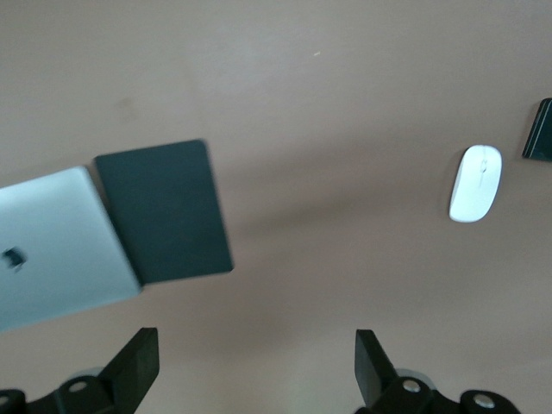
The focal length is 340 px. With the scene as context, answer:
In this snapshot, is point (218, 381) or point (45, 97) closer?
point (45, 97)

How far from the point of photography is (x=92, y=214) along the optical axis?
47.3cm

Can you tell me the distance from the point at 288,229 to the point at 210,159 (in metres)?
0.152

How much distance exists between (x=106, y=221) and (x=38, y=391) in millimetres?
362

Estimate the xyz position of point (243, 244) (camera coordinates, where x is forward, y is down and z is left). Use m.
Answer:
(0.508, 0.051, 0.053)

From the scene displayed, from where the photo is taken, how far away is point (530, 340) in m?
0.581

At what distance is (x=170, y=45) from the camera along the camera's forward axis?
421 mm

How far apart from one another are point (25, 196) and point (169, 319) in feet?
0.908

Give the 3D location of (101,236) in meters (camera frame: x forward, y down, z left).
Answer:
(0.484, 0.038, 0.258)

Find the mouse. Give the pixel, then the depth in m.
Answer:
(475, 183), 0.474 m

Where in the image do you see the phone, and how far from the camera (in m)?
(539,129), 0.461 m

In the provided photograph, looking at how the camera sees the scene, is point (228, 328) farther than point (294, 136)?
Yes

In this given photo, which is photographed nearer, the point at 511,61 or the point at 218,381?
the point at 511,61

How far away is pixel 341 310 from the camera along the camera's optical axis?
550 mm

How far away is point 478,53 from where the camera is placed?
1.429ft

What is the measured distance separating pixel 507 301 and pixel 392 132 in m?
0.357

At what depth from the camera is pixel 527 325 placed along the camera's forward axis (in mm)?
571

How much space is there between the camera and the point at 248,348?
567 mm

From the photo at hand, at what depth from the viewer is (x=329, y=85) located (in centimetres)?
44.3
